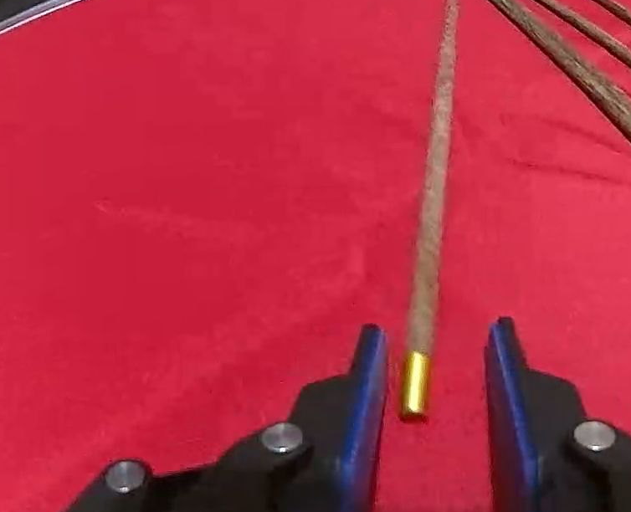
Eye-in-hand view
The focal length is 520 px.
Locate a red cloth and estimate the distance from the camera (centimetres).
x=100, y=198, 19.8 centimeters
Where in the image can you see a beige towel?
I'd need a view that shows the beige towel, and this one doesn't.
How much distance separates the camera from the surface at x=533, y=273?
Depth: 13.8 centimeters.
